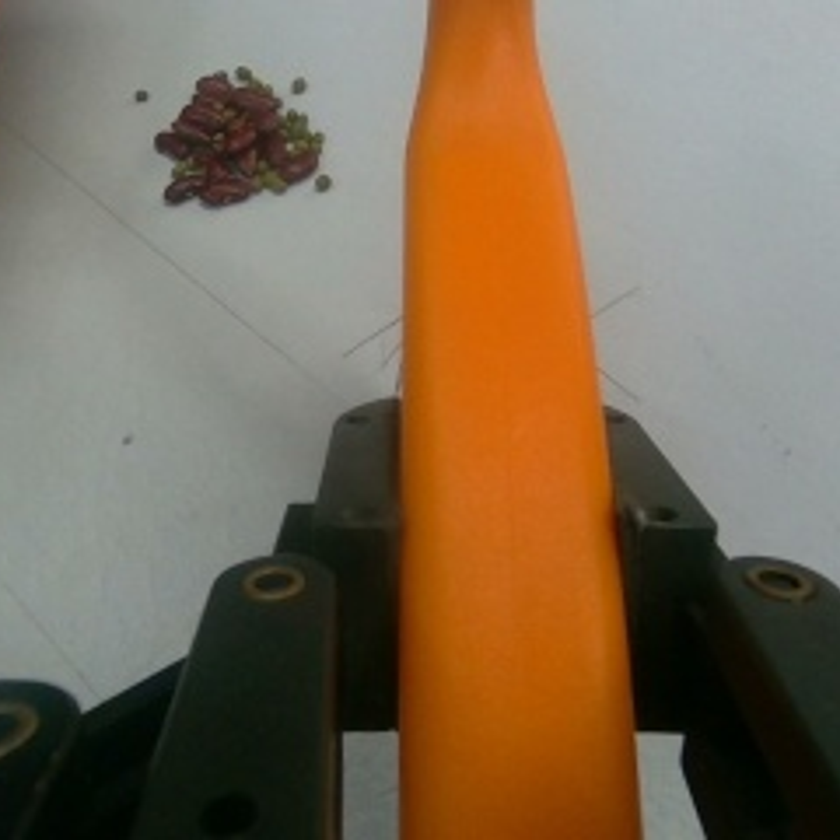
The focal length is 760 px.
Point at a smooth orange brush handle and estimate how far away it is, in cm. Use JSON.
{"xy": [519, 719], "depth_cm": 6.9}
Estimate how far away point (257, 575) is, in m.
0.07
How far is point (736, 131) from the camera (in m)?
0.27
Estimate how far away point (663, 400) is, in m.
0.21
